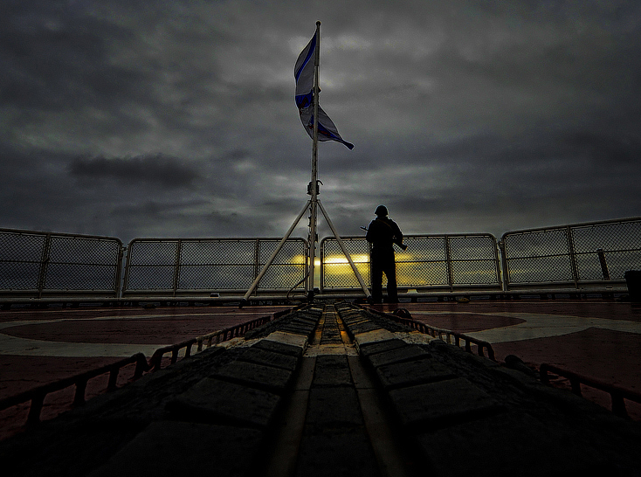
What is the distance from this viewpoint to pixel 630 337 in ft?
8.24

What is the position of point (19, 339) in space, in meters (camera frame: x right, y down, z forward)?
(-2.48, 0.83, 3.03)

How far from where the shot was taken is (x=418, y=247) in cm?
1115

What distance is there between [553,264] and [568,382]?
10608 mm

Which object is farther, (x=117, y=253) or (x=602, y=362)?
(x=117, y=253)

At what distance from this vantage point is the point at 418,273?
36.4 feet

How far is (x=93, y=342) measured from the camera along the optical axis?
2.90 metres

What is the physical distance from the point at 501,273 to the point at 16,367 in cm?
1138

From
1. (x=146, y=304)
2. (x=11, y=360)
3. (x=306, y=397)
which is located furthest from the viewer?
(x=146, y=304)

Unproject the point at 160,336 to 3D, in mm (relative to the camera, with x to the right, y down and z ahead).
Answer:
(-1393, 851, 3166)

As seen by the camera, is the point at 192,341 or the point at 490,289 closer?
the point at 192,341

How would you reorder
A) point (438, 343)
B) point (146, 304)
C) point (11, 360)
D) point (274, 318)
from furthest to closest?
point (146, 304)
point (274, 318)
point (11, 360)
point (438, 343)

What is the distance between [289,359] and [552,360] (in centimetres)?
143

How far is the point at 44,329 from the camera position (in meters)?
3.93

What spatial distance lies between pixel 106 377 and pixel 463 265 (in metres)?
10.9

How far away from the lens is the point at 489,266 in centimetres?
1096

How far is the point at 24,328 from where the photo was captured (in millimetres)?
4123

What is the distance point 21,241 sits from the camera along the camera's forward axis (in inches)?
377

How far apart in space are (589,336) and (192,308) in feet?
26.7

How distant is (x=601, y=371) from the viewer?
1.57m

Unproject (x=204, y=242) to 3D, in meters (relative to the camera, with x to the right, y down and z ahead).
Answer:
(-3.49, 0.10, 10.79)

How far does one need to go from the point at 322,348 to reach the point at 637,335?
8.04 feet

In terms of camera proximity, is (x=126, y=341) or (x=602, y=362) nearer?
(x=602, y=362)
